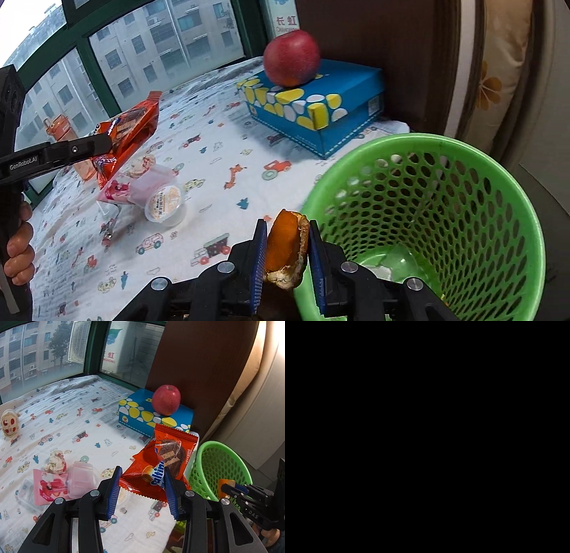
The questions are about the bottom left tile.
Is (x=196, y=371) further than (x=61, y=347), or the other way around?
(x=61, y=347)

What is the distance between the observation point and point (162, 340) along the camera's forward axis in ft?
1.124

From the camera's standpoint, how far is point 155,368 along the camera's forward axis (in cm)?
42.0

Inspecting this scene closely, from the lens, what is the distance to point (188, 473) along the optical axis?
0.317 m

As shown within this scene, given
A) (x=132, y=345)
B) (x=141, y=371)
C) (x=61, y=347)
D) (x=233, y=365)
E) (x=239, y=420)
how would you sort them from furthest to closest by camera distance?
(x=141, y=371), (x=132, y=345), (x=239, y=420), (x=61, y=347), (x=233, y=365)

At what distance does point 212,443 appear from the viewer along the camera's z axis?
14.98 inches

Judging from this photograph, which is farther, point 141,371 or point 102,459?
point 141,371

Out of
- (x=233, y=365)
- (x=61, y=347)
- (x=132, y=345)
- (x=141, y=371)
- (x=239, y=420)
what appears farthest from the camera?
(x=141, y=371)

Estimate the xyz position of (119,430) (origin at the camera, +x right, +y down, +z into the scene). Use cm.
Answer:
(-7.3, -2.2, 39.6)

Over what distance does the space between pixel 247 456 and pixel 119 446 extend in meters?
0.794

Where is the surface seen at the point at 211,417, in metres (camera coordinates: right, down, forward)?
(0.261, -0.077, 0.409)

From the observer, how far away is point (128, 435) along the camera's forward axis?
0.385 metres

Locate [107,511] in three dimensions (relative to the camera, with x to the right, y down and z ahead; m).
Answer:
(-0.022, 0.045, 0.064)

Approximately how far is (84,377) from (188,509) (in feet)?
2.577

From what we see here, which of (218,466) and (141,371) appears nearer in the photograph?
(218,466)

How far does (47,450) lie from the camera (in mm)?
268

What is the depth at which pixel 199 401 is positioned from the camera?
40.3 cm

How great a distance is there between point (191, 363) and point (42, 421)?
1.857ft

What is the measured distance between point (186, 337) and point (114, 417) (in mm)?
392

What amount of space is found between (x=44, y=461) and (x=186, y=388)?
0.508 metres

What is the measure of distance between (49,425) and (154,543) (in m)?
0.451

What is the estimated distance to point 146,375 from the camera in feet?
3.630

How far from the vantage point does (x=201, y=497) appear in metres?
0.069
